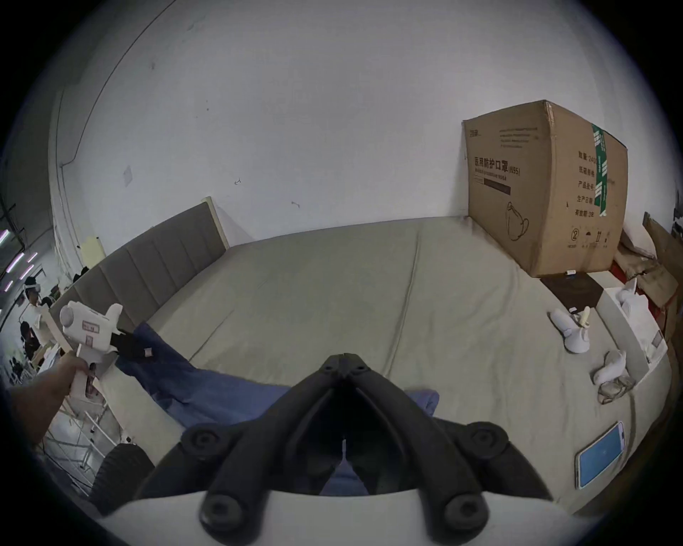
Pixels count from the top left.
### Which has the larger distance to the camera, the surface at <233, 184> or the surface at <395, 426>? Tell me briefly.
It's the surface at <233, 184>.

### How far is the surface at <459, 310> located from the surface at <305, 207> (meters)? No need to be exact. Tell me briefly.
About 0.92 m, straight-line.

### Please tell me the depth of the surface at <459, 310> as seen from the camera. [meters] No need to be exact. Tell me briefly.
Roughly 0.40 m.

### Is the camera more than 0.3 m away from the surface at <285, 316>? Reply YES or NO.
YES

